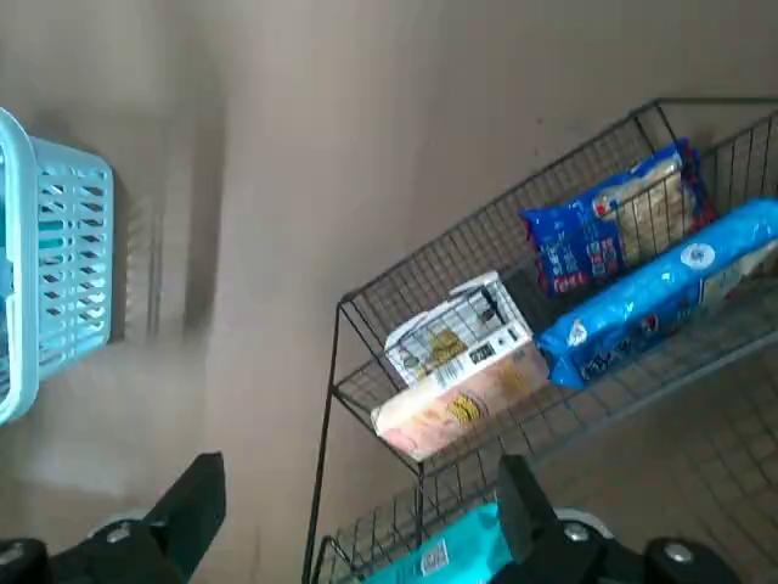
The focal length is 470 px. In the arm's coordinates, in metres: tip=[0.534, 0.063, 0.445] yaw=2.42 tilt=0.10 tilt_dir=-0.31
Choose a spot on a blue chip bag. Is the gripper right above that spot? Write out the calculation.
Blue chip bag: at (687, 280)
Where the gripper would land: (418, 282)
Gap right in the picture ≈ 0.215 m
Gap up in the picture ≈ 0.029 m
Picture right, in the arm's axes = (cos(yaw), sin(yaw)) = (cos(2.42), sin(2.42)) = (-0.751, 0.661)
Picture up, in the arm's axes = (-sin(yaw), cos(yaw)) = (-0.661, -0.751)
Move = gap right × picture right + gap up × picture up = 0.215 × (-0.751, 0.661) + 0.029 × (-0.661, -0.751) = (-0.181, 0.120) m
Goal = tip + move = (0.534, 0.063) + (-0.181, 0.120) = (0.353, 0.183) m
Distance to move = √((-0.181)² + 0.120²) = 0.217 m
Lined up (within 0.02 m)? 0.217 ≥ 0.02, so no
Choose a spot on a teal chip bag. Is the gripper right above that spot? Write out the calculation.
Teal chip bag: at (468, 552)
Where the gripper would land: (418, 282)
Gap right in the picture ≈ 0.039 m
Gap up in the picture ≈ -0.083 m
Picture right, in the arm's axes = (cos(yaw), sin(yaw)) = (cos(2.42), sin(2.42)) = (-0.751, 0.661)
Picture up, in the arm's axes = (-sin(yaw), cos(yaw)) = (-0.661, -0.751)
Move = gap right × picture right + gap up × picture up = 0.039 × (-0.751, 0.661) + (-0.083) × (-0.661, -0.751) = (0.026, 0.088) m
Goal = tip + move = (0.534, 0.063) + (0.026, 0.088) = (0.560, 0.151) m
Distance to move = √(0.026² + 0.088²) = 0.092 m
Lined up (within 0.02 m)? 0.092 ≥ 0.02, so no
